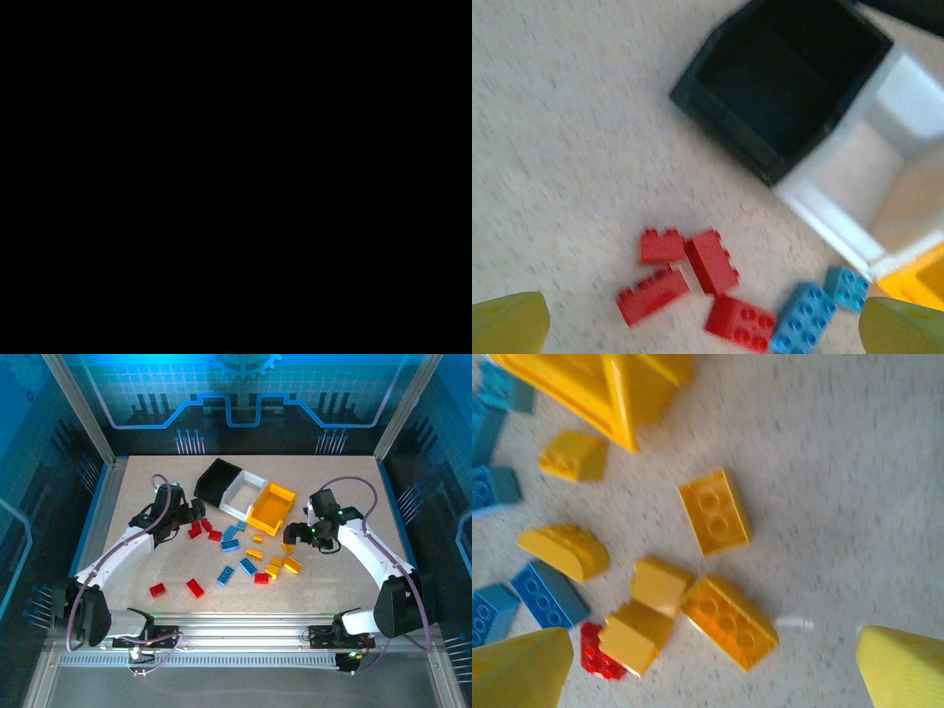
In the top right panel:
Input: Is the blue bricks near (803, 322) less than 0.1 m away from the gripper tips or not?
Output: No
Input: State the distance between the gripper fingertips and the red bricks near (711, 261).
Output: I'd put it at 5.6 in.
